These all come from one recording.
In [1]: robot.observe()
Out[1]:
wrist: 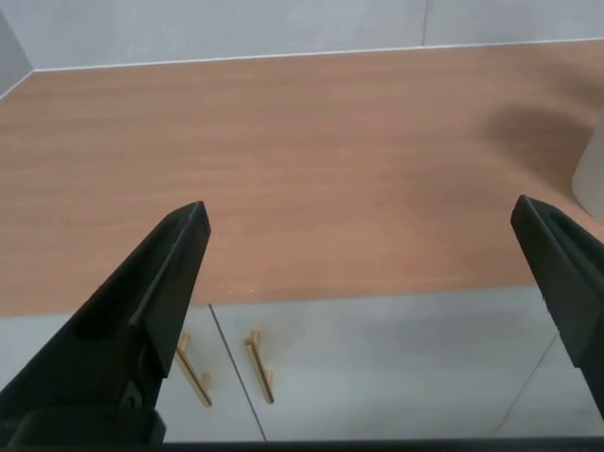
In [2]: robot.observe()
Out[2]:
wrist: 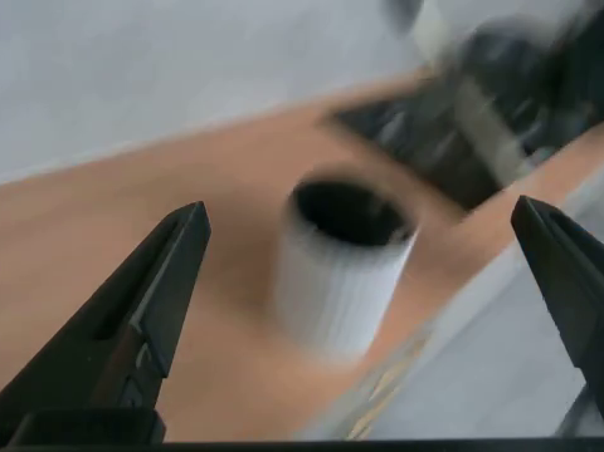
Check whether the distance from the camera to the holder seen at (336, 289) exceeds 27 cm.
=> yes
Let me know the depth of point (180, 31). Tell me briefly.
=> 73.5 cm.
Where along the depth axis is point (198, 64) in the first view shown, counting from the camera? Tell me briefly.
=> Roughly 83.5 cm from the viewpoint.
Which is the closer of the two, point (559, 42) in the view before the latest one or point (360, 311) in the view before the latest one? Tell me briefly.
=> Point (360, 311) in the view before the latest one, I think.
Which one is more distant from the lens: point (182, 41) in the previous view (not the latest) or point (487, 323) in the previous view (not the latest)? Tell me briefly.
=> Point (182, 41) in the previous view (not the latest) is deeper.
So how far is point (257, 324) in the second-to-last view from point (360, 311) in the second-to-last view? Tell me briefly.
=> Around 10.9 cm.
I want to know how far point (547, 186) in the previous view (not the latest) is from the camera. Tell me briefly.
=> I'd estimate 48.4 cm.
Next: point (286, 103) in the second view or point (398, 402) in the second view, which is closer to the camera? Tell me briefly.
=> Point (286, 103) in the second view, I think.
